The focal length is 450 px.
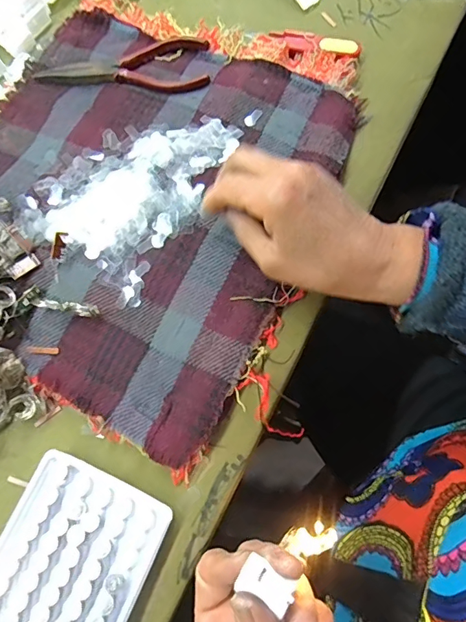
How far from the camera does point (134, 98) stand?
39.1cm

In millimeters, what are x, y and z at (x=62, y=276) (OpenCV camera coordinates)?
(-127, -26, 338)

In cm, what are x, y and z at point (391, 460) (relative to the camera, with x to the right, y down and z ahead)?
(15.9, 15.0, 45.2)

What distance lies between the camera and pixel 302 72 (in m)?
0.39

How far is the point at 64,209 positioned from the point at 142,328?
11.6 cm

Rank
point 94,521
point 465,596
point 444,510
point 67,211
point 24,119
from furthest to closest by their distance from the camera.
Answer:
point 24,119
point 67,211
point 444,510
point 94,521
point 465,596

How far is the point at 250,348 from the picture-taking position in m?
0.32

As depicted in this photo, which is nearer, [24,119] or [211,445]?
[211,445]

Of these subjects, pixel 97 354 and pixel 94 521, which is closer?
pixel 94 521

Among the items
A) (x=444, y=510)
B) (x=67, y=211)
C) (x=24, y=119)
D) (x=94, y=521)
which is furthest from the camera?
(x=24, y=119)

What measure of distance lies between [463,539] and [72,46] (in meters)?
0.49

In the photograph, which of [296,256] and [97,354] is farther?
[97,354]

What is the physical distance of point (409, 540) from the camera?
1.098 ft

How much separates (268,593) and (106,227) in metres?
0.26

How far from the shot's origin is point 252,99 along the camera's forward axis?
0.38 metres

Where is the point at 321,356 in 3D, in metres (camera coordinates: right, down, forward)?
(0.105, 0.054, 0.540)

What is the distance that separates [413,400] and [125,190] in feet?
1.24

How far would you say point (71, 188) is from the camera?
363mm

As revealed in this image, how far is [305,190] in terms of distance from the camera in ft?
0.88

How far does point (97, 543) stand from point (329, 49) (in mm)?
427

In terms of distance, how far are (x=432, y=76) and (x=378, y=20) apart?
0.264ft

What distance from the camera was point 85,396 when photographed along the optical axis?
0.31 metres

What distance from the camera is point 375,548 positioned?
1.205 feet
